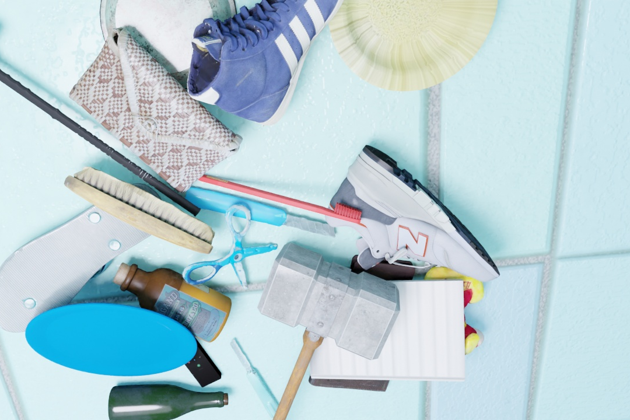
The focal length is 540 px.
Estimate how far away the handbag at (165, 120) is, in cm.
61.6
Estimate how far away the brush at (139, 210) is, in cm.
65.5
